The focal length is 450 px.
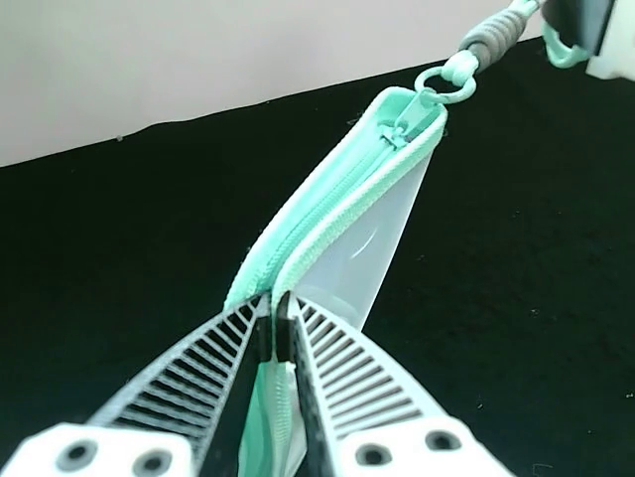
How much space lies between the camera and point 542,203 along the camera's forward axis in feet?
1.198

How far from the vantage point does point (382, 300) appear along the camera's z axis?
0.327 metres

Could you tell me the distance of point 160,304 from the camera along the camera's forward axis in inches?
15.51

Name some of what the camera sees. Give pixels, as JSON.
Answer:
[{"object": "mint ring", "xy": [444, 80]}]

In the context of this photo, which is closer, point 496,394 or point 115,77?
point 496,394

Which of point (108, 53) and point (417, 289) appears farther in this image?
point (108, 53)

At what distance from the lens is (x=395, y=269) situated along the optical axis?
1.109ft

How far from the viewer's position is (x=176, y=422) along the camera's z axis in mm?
85

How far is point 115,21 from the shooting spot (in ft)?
1.585

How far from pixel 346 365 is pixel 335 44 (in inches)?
19.63

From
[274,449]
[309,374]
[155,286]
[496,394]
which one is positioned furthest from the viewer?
[155,286]

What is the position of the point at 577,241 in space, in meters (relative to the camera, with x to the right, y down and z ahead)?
(0.207, 0.008, 0.347)

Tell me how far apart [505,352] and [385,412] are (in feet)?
0.841

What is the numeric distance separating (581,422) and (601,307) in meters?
0.084

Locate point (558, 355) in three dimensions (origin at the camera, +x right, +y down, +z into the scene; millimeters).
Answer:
(168, 83, 304)

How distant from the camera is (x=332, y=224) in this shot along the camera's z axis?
0.516 feet

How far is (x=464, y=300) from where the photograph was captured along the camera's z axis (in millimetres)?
324

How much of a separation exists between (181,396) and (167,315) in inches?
12.35
